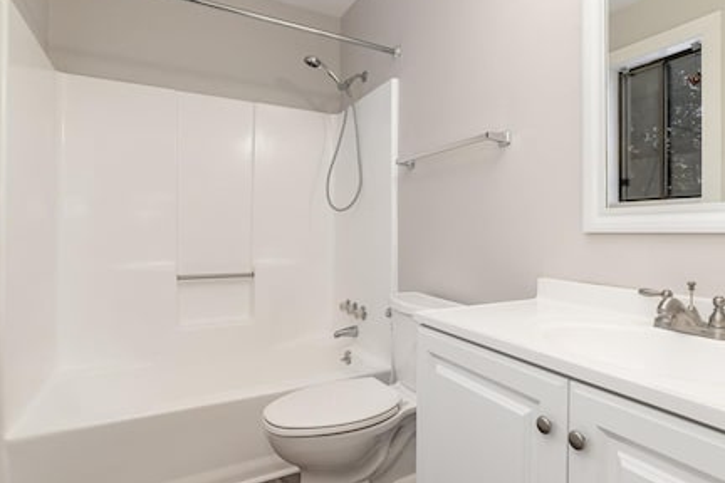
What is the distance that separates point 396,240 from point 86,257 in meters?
1.56

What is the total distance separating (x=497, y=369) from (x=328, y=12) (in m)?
2.67

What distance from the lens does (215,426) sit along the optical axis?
185 centimetres

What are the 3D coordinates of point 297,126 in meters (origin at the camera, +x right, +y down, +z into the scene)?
(-0.39, -0.73, 2.77)

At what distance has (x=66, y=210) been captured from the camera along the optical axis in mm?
2331

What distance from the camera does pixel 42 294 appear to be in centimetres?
210

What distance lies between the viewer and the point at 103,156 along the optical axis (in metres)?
2.39

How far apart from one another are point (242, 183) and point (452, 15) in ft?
5.05

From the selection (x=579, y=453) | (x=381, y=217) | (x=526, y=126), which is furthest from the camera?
(x=381, y=217)

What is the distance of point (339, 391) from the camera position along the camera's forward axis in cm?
163

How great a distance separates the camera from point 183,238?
2535 mm

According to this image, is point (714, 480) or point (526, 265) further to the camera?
point (526, 265)

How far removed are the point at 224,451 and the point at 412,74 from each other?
5.95 feet

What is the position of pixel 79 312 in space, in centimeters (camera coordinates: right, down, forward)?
(-138, 35, 236)

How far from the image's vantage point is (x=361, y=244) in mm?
2522

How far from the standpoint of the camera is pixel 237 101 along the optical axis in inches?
103

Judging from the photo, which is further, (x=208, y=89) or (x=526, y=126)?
(x=208, y=89)

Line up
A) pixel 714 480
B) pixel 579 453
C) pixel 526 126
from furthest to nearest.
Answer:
pixel 526 126, pixel 579 453, pixel 714 480

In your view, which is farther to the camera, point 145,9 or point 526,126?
point 145,9

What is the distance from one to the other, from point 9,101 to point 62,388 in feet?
3.96

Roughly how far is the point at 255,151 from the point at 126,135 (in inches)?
25.4

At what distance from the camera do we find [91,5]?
2398 mm

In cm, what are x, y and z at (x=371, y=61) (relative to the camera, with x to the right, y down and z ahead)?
(7, -102, 241)
